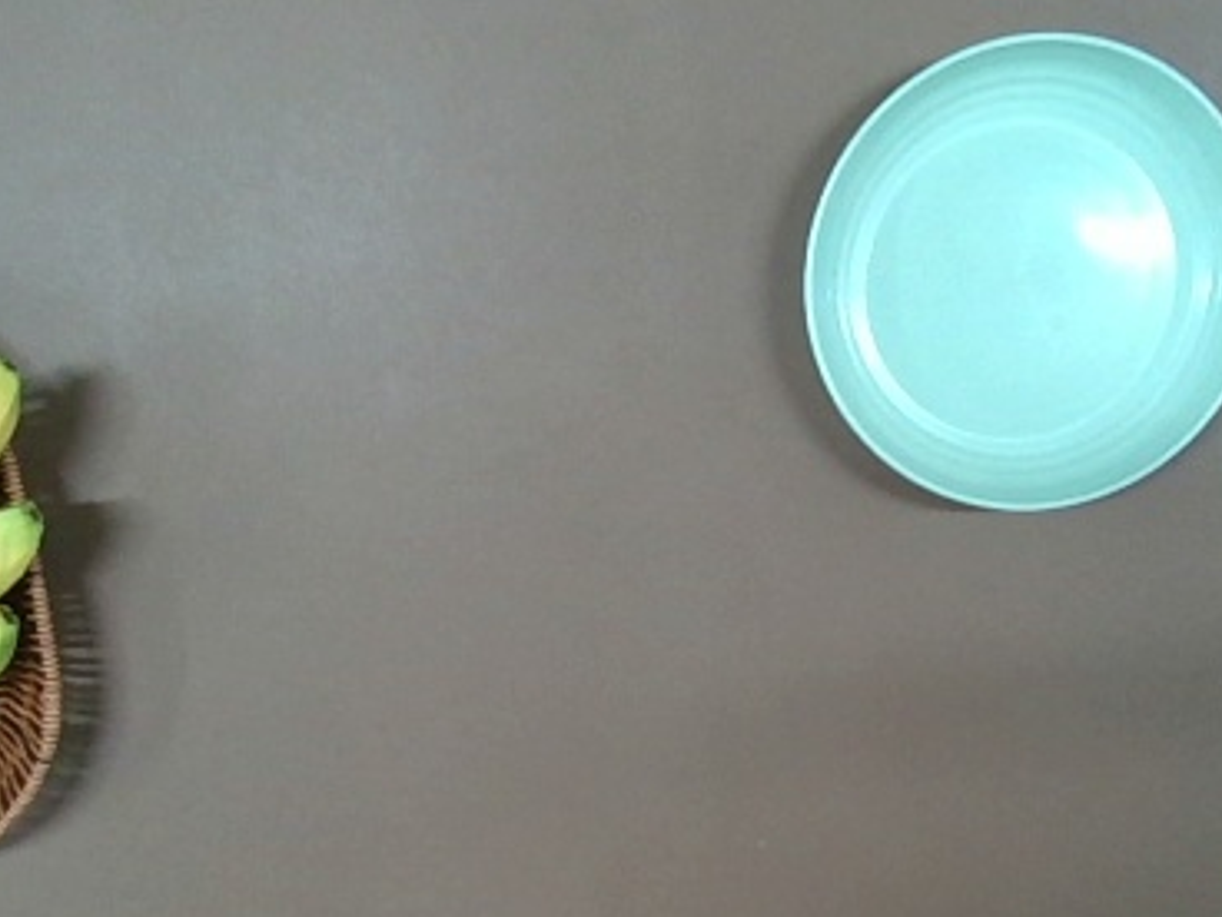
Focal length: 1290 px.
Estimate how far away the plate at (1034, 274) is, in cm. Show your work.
True span: about 20.0 cm
Edges: (1036, 34), (1036, 509)
Apparent span = 509 - 34 = 475 px
Distance = focal length * true span / apparent span = 1290 * 20.0 / 475 = 54.3 cm
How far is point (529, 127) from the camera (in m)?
0.566
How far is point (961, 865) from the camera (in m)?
0.644
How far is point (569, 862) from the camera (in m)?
0.648
